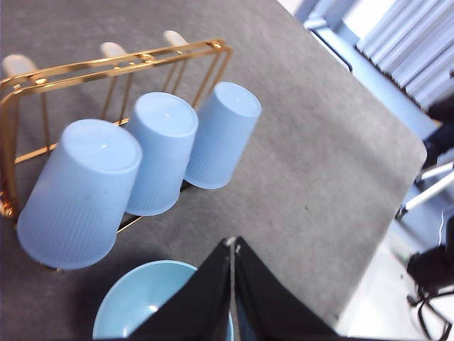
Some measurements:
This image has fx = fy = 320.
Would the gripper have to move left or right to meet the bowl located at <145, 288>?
Left.
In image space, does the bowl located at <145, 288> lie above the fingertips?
No.
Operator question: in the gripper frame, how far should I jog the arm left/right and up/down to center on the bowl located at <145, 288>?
Left 84 millimetres / down 142 millimetres.
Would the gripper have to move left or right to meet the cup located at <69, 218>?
Left.
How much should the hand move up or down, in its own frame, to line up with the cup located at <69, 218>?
Down 48 millimetres.
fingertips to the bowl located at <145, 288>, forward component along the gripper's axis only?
145 millimetres.
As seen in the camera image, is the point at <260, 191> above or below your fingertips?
Above.
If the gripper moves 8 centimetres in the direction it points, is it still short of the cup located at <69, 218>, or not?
Yes.
